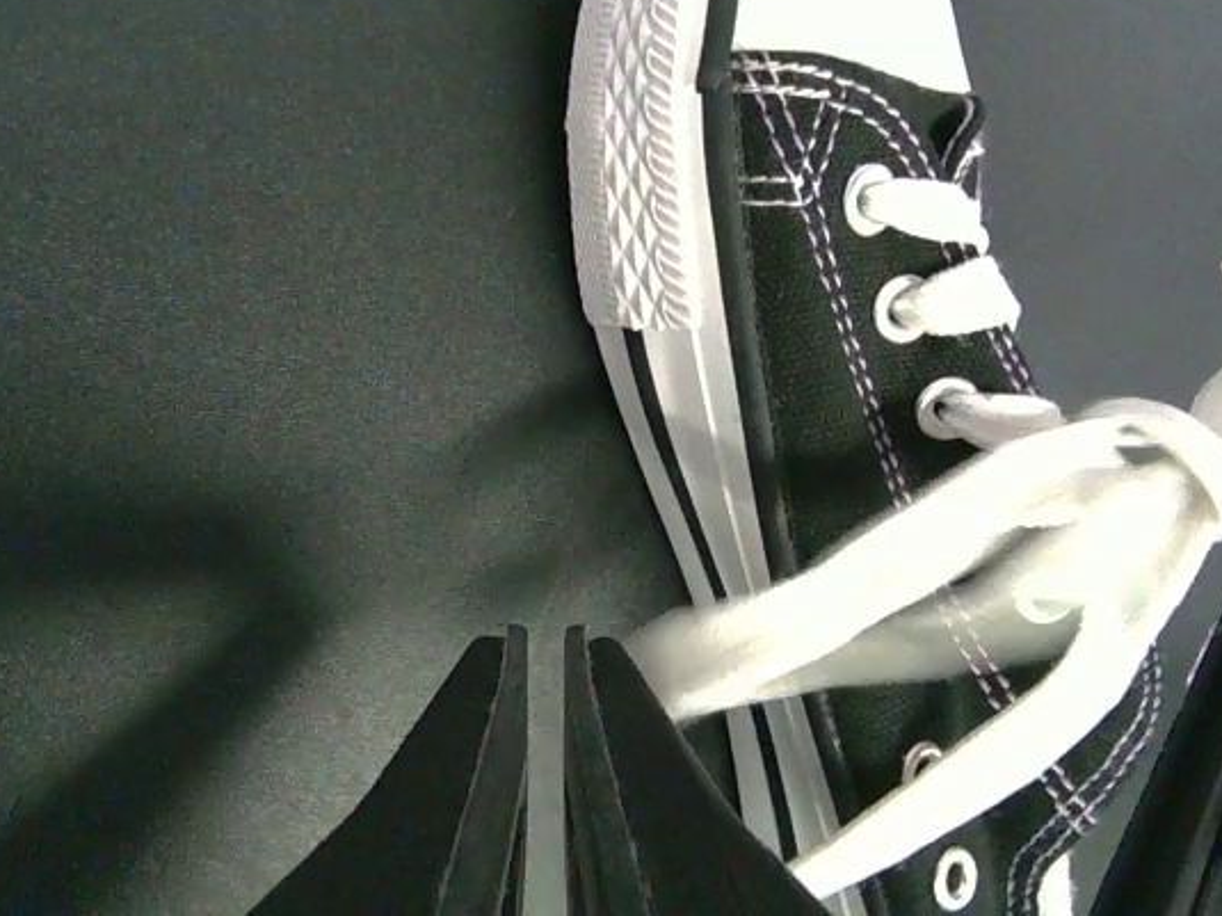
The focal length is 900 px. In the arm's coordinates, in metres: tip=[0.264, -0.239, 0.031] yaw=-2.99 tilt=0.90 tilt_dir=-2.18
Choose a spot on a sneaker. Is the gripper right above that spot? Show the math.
Sneaker: at (798, 300)
Going straight down, the gripper lands at: (414, 655)
Error right in the image ≈ 0.037 m
Error up in the image ≈ 0.047 m
Image right, in the arm's axes = (cos(yaw), sin(yaw)) = (cos(-2.99), sin(-2.99)) = (-0.989, -0.151)
Image up, in the arm's axes = (-sin(yaw), cos(yaw)) = (0.151, -0.989)
Move = error right * image right + error up * image up = 0.037 * (-0.989, -0.151) + 0.047 * (0.151, -0.989) = (-0.029, -0.052) m
Target = tip + move = (0.264, -0.239) + (-0.029, -0.052) = (0.235, -0.291) m
Length of the move = sqrt((-0.029)^2 + (-0.052)^2) = 0.060 m
Lined up (within 0.02 m)? 0.060 >= 0.02, so no
